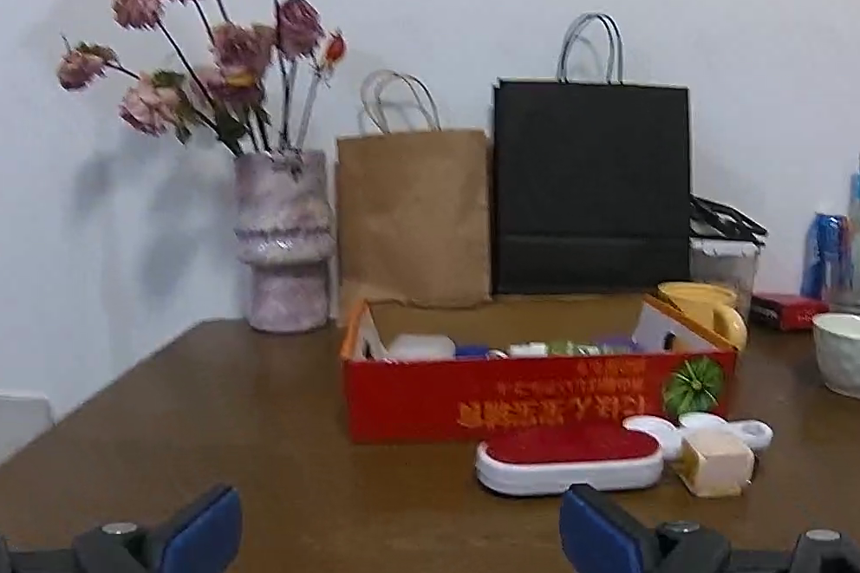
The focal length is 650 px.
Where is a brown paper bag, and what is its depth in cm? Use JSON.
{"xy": [413, 193], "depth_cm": 84.5}
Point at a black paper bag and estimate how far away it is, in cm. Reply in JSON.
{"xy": [590, 162], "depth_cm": 76.7}
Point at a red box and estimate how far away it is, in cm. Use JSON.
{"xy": [437, 400], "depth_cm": 50.1}
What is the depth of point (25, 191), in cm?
95.6
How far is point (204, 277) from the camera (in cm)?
96.9
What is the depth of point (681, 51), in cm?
81.3
